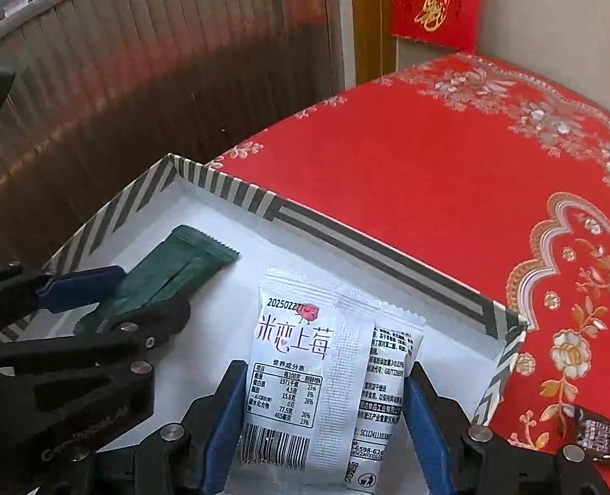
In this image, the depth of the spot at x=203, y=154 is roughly 49 cm.
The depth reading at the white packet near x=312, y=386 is 10 cm.
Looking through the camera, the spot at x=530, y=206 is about 19 cm away.
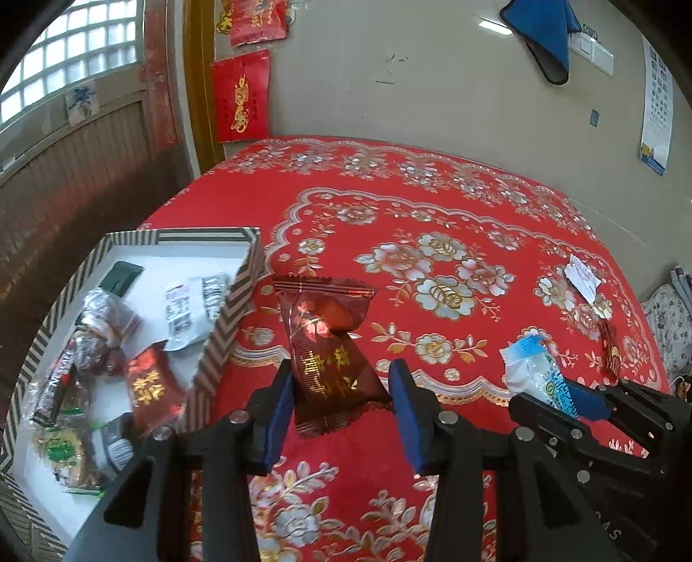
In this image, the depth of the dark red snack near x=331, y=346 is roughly 10 cm.
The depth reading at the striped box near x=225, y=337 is 17 cm.
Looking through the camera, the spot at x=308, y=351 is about 10 cm away.
